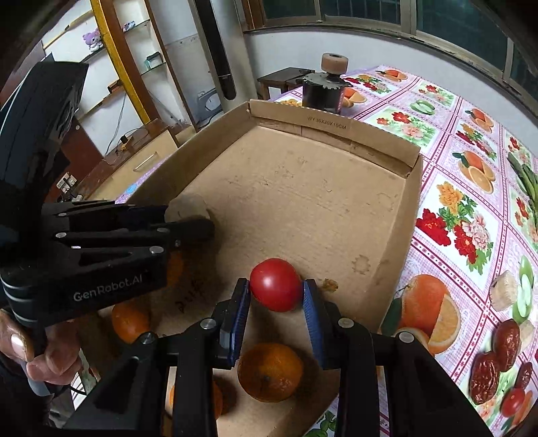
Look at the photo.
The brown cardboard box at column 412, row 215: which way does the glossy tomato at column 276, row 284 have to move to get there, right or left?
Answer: right
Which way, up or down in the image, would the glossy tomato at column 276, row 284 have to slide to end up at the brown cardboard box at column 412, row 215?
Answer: up
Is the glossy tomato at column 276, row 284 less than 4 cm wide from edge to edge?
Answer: yes
